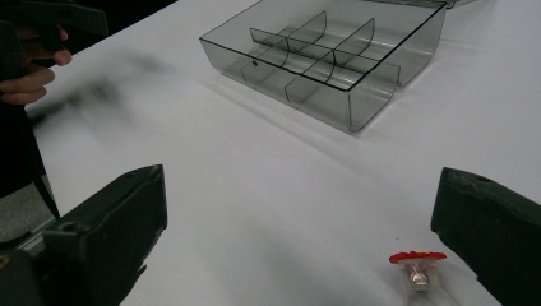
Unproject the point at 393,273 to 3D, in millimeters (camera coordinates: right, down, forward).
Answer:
(61, 60, 136)

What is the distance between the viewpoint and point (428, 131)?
18.7cm

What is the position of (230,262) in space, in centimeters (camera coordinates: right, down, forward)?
(-2.3, 6.4, 16.3)

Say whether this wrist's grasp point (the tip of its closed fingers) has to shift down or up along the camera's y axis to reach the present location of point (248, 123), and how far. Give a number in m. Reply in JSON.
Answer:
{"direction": "up", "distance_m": 0.033}

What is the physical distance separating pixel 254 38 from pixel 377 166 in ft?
0.711

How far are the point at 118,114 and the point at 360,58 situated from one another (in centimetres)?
26.5

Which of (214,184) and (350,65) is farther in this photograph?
(350,65)

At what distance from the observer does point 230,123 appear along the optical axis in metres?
0.249

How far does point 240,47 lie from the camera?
0.316m

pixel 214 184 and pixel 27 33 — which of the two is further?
pixel 27 33

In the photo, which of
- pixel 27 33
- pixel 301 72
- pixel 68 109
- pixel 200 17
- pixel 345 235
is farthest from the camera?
pixel 200 17

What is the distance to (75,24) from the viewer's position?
300 millimetres

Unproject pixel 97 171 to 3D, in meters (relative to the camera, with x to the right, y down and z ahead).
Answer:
(-0.158, 0.017, 0.253)

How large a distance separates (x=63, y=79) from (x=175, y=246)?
1.319 ft

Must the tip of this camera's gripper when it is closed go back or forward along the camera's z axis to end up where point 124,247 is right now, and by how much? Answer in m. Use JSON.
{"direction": "back", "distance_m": 0.049}

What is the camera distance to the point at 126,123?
0.970 ft

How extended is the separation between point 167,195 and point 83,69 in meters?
0.354

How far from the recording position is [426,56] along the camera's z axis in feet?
0.738

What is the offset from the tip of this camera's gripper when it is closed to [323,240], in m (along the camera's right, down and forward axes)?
(0.021, 0.043, 0.044)

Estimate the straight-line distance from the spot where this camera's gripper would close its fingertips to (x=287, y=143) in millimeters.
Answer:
103

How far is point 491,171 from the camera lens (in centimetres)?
15.7

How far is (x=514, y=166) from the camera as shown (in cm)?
15.6

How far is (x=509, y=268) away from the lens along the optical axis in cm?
6.6

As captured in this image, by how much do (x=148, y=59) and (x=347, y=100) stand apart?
33.0cm

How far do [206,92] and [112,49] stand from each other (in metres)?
0.283

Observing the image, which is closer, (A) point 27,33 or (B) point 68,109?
(A) point 27,33

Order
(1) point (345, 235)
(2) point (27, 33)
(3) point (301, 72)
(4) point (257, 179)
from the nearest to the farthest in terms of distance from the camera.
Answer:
1. (1) point (345, 235)
2. (4) point (257, 179)
3. (3) point (301, 72)
4. (2) point (27, 33)
